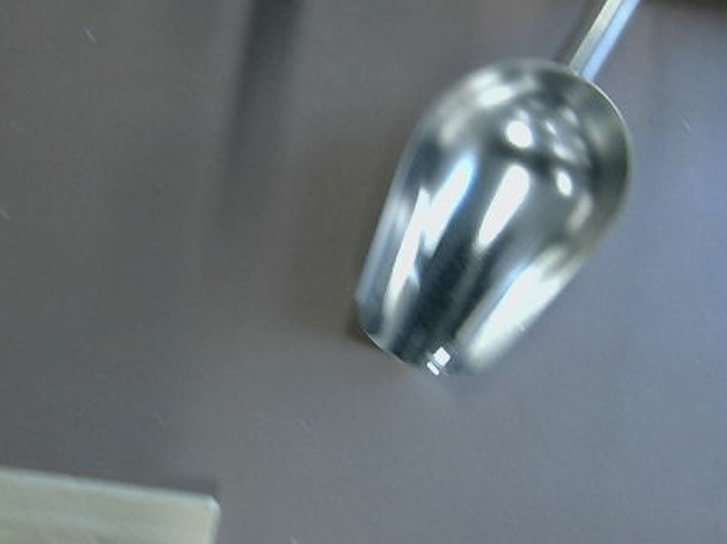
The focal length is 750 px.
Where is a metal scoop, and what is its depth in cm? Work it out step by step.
Position in the image: (507, 191)
Opposite edges: (467, 78), (625, 183)
Size in pixels = √((625 − 467)² + (183 − 78)²) = 190 px
Real size ≈ 8.4 cm
Depth = focal length × real size / size in pixels = 750 × 8.4 / 190 = 33.2 cm
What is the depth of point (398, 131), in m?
0.371
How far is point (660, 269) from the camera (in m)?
0.373
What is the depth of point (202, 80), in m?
0.367
